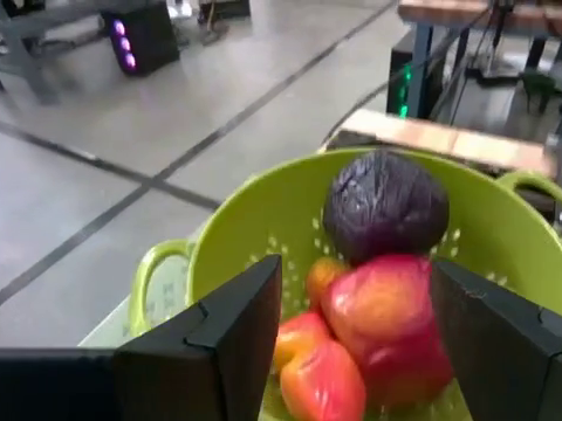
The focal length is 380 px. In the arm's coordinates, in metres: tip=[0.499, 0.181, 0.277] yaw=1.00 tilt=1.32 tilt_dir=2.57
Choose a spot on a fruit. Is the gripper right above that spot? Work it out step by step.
Fruit: pixel (381, 291)
Going straight down, the gripper lands at: (353, 369)
Gap right in the picture ~ 0.012 m
Gap up in the picture ~ 0.021 m
Picture right, in the arm's axes = (cos(yaw), sin(yaw)) = (cos(1.00), sin(1.00)) = (0.540, 0.841)
Picture up, in the arm's axes = (-sin(yaw), cos(yaw)) = (-0.841, 0.540)
Move = gap right * picture right + gap up * picture up = 0.012 * (0.540, 0.841) + 0.021 * (-0.841, 0.540) = (-0.011, 0.021) m
New position = tip + move = (0.499, 0.181) + (-0.011, 0.021) = (0.488, 0.202) m
Length of the move = sqrt((-0.011)**2 + 0.021**2) = 0.024 m
Lined up (within 0.02 m)? 0.024 >= 0.02, so no
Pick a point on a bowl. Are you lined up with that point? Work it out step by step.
Bowl: pixel (520, 253)
Going straight down, the gripper lands at: (353, 369)
Gap right in the picture ~ 0.079 m
Gap up in the picture ~ 0.052 m
Picture right, in the arm's axes = (cos(yaw), sin(yaw)) = (cos(1.00), sin(1.00)) = (0.540, 0.841)
Picture up, in the arm's axes = (-sin(yaw), cos(yaw)) = (-0.841, 0.540)
Move = gap right * picture right + gap up * picture up = 0.079 * (0.540, 0.841) + 0.052 * (-0.841, 0.540) = (-0.001, 0.095) m
New position = tip + move = (0.499, 0.181) + (-0.001, 0.095) = (0.498, 0.276) m
Length of the move = sqrt((-0.001)**2 + 0.095**2) = 0.095 m
Lined up (within 0.02 m)? 0.095 >= 0.02, so no
